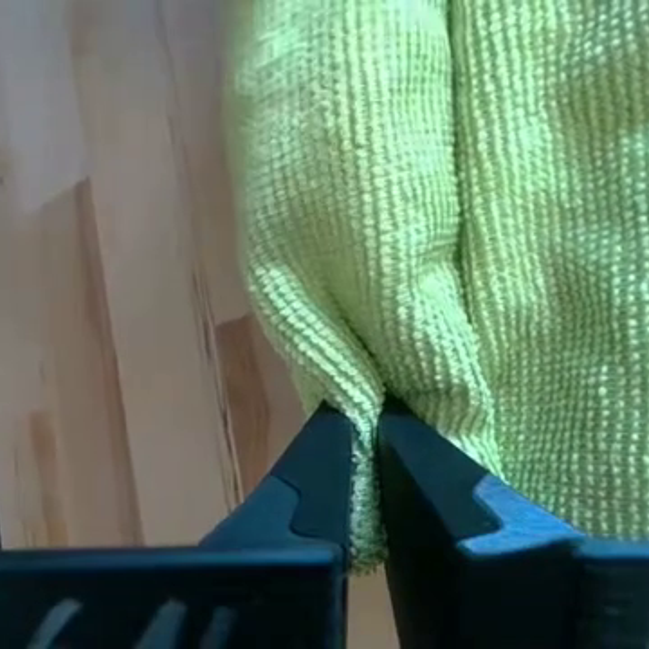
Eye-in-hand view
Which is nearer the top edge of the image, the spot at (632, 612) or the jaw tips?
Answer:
The jaw tips are nearer the top of the image than the spot at (632, 612).
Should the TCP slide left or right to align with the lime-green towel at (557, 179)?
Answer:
Looks like right.
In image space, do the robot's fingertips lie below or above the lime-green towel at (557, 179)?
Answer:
In the 2D image, the robot's fingertips are below the lime-green towel at (557, 179).
